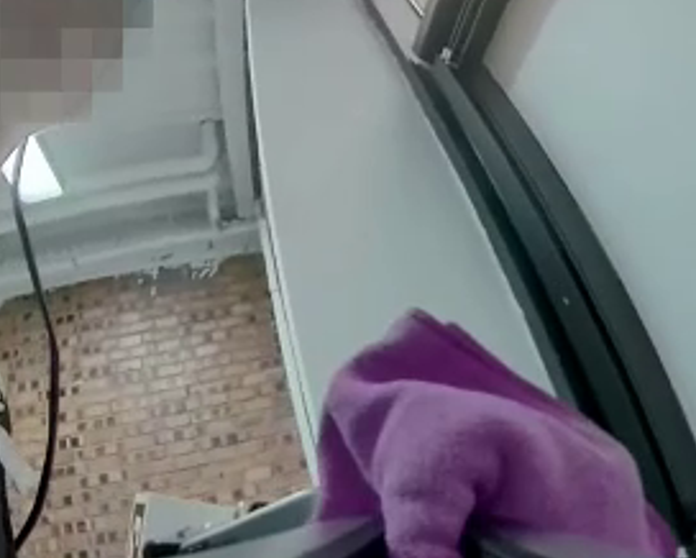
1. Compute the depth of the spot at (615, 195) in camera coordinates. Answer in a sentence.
It's about 36.1 centimeters away.
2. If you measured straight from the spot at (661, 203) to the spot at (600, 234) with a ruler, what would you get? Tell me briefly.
About 8.7 centimeters apart.
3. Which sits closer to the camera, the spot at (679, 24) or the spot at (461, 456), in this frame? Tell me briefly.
the spot at (461, 456)
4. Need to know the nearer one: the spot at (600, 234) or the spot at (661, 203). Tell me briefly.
the spot at (661, 203)
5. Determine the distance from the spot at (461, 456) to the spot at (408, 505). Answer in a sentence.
I get 1.8 centimeters.
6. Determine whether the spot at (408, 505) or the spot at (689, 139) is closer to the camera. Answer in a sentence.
That's the spot at (408, 505).
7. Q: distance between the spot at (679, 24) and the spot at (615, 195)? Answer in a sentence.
It's about 19.0 centimeters.
